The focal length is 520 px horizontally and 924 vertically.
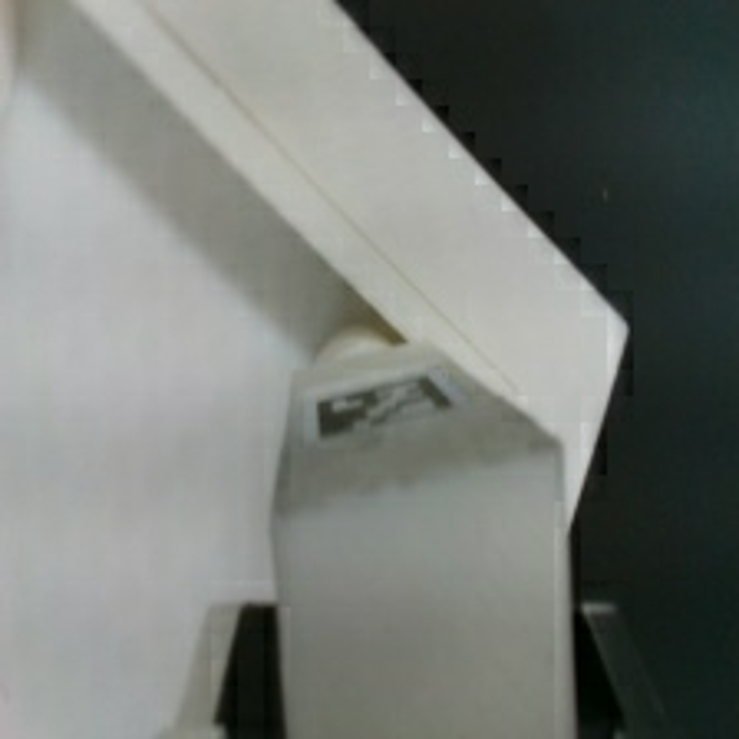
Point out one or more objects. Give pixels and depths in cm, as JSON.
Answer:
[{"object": "leg", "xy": [414, 546], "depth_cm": 6.1}]

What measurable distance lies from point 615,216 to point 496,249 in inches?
2.12

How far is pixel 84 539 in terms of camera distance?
139mm

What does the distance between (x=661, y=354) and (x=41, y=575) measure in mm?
177

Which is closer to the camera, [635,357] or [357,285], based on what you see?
[357,285]

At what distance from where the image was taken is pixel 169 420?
0.456 ft

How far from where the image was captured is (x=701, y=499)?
0.521 ft

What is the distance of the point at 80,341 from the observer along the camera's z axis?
0.443ft

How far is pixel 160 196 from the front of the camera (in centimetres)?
13.5

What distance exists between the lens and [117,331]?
13.6cm

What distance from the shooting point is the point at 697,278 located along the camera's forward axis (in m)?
0.154

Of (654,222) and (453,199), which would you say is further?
(654,222)

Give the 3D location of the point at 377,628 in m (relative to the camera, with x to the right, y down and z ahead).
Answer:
(0.000, 0.017, 0.061)

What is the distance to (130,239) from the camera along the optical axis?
13.5cm

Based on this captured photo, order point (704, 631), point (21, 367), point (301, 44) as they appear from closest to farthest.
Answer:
point (301, 44), point (21, 367), point (704, 631)

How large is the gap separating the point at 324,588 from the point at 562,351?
79 mm

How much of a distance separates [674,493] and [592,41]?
79mm

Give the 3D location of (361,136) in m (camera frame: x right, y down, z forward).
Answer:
(-0.003, -0.027, 0.112)
